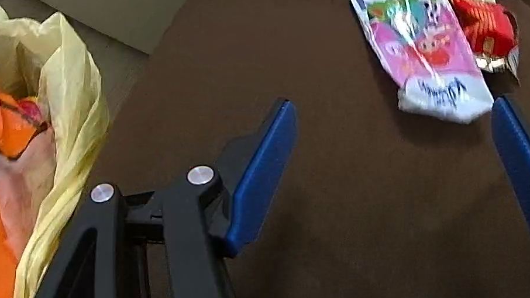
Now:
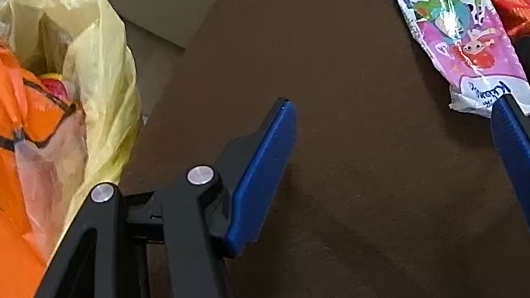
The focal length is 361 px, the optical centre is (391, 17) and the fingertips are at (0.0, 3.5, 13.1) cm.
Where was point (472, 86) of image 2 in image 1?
[422, 85]
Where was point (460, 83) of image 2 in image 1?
[405, 83]
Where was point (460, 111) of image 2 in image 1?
[406, 111]
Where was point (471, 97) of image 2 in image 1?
[419, 96]
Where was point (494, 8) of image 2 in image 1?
[449, 5]
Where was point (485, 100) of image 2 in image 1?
[437, 99]
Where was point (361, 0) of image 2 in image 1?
[320, 3]
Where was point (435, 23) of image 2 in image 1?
[390, 23]
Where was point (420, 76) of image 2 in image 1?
[373, 77]
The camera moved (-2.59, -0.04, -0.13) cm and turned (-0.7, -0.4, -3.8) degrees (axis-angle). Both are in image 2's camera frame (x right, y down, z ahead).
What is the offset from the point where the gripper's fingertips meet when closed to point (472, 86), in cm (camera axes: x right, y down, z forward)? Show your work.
Match in image 1: (422, 85)
Lens distortion: small
Without the rotation = (422, 85) rotated by (0.7, 0.4, 3.8) degrees = (420, 82)
Parallax in x = 420 - 472 = -52 px
Pixels from centre = 420 - 391 = 29 px
Depth = (focal length * move right - pixels from centre * move ahead) / parallax = (361 * (-2.59) - 29 * (-0.13)) / (-52) = (-934.99 - (-3.77)) / (-52) = -931.22 / (-52) = 17.9 cm
Right of the camera = (x - centre x) * depth / focal length = (472 - 391) * 17.9 / 361 = 4.0 cm
Down from the camera = (y - centre y) * depth / focal length = (86 - 17) * 17.9 / 361 = 3.4 cm
Offset = (right, down, depth) - fingertips = (4.0, 3.4, 17.9) - (0.0, 3.5, 13.1) = (4.0, -0.1, 4.8) cm
Between the fingers? no
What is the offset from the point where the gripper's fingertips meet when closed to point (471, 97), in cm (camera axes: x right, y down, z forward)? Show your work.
Match in image 1: (419, 96)
Lens distortion: small
Without the rotation = (419, 96) rotated by (0.7, 0.4, 3.8) degrees = (416, 93)
Parallax in x = 416 - 471 = -55 px
Pixels from centre = 416 - 391 = 25 px
Depth = (focal length * move right - pixels from centre * move ahead) / parallax = (361 * (-2.59) - 25 * (-0.13)) / (-55) = (-934.99 - (-3.25)) / (-55) = -931.74 / (-55) = 16.9 cm
Right of the camera: about 3.9 cm
Down from the camera: about 3.9 cm
Offset = (right, down, depth) - fingertips = (3.9, 3.9, 16.9) - (0.0, 3.5, 13.1) = (3.9, 0.4, 3.8) cm
Between the fingers? no
